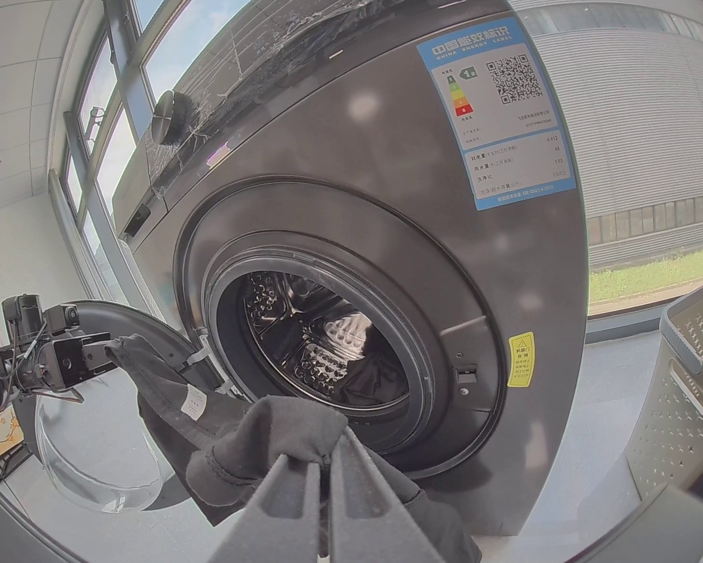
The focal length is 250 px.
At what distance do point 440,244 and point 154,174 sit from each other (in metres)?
0.311

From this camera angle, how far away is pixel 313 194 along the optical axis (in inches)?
7.23

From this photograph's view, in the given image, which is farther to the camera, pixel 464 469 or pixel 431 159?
pixel 464 469

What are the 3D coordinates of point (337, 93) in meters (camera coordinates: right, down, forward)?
(-0.006, -0.123, 0.139)

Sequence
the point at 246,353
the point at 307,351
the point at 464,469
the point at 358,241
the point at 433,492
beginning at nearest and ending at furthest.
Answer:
the point at 358,241 < the point at 464,469 < the point at 433,492 < the point at 246,353 < the point at 307,351

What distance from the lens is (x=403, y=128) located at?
0.138 metres

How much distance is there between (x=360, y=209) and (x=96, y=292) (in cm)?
380.5

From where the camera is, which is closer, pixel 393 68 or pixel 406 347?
pixel 393 68

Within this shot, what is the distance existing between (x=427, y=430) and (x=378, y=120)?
0.957 feet

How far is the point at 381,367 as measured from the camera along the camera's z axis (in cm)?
52.3

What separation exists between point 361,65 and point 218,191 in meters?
0.166

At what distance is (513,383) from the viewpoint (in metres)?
0.176

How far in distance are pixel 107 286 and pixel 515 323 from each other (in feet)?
12.355

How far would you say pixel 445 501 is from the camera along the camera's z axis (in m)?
0.281

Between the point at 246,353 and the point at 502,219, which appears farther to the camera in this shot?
the point at 246,353

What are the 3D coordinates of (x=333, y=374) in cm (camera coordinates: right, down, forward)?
(-4.2, 22.7, 57.9)

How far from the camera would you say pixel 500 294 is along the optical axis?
0.157 metres

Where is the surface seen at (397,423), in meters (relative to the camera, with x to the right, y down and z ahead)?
(0.067, 0.193, 0.308)

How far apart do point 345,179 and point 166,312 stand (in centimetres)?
40.8

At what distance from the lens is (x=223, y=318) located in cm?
32.7

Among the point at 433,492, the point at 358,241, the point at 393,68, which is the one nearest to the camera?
the point at 393,68

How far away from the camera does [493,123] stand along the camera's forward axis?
11.9cm

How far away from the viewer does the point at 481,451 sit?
21.7 cm
